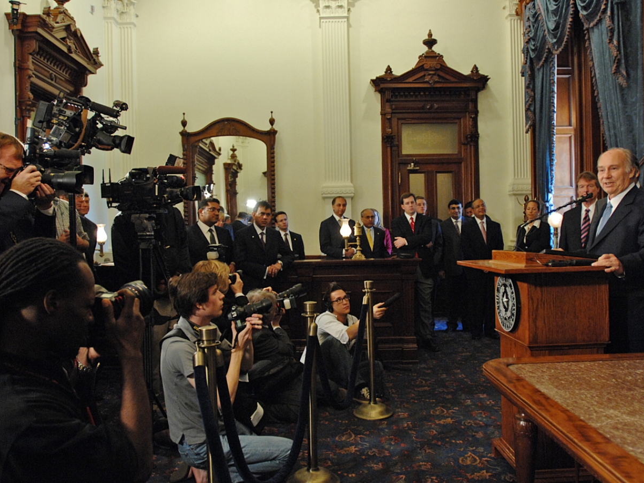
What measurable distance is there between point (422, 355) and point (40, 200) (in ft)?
12.6

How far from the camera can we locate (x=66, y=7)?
6628 millimetres

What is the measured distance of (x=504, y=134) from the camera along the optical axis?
320 inches

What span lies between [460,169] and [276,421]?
5.67 m

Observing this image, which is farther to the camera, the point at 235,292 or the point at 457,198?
the point at 457,198

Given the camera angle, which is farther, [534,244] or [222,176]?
[222,176]

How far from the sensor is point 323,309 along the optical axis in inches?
197

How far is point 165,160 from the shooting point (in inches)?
326

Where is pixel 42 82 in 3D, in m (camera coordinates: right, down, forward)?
(-2.94, -1.67, 5.67)

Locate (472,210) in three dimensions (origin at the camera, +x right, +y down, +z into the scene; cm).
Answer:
(186, -39, 663)

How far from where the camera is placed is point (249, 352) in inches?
110

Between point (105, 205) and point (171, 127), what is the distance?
61.3 inches

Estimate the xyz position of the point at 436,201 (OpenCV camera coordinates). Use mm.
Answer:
(1725, -604, 8130)

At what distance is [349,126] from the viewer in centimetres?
795

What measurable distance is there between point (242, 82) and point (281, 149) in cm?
116

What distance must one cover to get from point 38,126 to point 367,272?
3.01 meters

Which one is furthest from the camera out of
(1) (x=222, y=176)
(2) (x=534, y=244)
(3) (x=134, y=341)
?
(1) (x=222, y=176)

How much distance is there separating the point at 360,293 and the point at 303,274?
564 mm

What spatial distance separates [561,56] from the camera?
264 inches

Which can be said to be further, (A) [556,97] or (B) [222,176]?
(B) [222,176]

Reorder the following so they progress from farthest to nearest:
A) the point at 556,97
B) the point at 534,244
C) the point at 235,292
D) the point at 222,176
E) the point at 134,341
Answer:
the point at 222,176, the point at 556,97, the point at 534,244, the point at 235,292, the point at 134,341

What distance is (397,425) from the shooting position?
134 inches

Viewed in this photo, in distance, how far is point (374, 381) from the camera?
3818 millimetres
